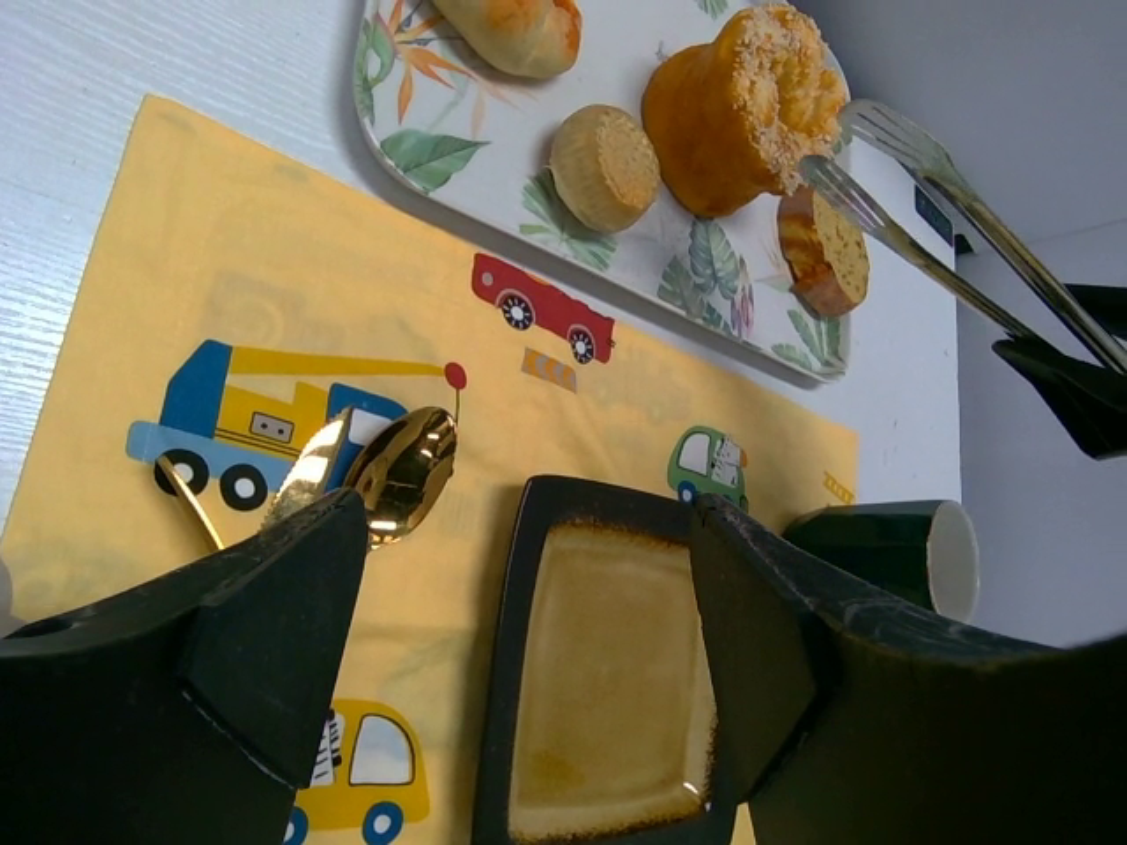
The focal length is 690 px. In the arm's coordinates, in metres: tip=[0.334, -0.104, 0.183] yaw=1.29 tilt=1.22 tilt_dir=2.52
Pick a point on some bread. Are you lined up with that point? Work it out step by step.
Bread: at (525, 36)
Going straight down, the gripper lands at: (253, 531)
Gap right in the picture ≈ 0.093 m
Gap up in the picture ≈ 0.247 m
Picture right, in the arm's axes = (cos(yaw), sin(yaw)) = (cos(1.29), sin(1.29)) = (0.277, 0.961)
Picture up, in the arm's axes = (-sin(yaw), cos(yaw)) = (-0.961, 0.277)
Move = gap right · picture right + gap up · picture up = 0.093 · (0.277, 0.961) + 0.247 · (-0.961, 0.277) = (-0.212, 0.158) m
Goal = tip + move = (0.334, -0.104) + (-0.212, 0.158) = (0.122, 0.054) m
Distance to move = √((-0.212)² + 0.158²) = 0.264 m
Lined up (within 0.02 m)? 0.264 ≥ 0.02, so no
